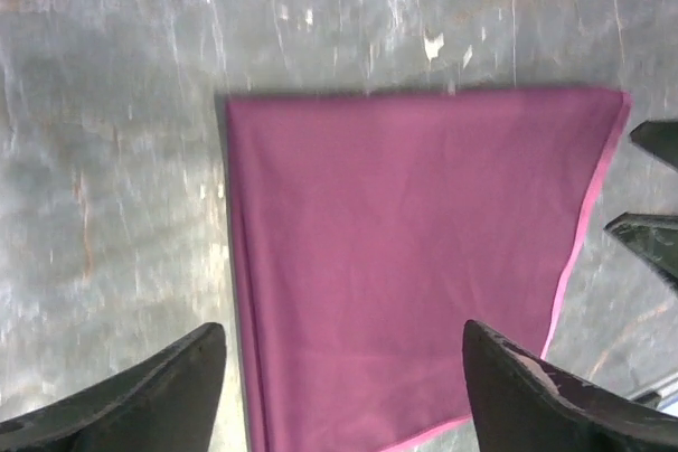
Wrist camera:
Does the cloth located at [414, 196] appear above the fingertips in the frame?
yes
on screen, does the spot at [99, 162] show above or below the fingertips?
above
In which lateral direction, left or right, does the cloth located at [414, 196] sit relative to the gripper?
right
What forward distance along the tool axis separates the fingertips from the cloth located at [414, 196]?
0.113m
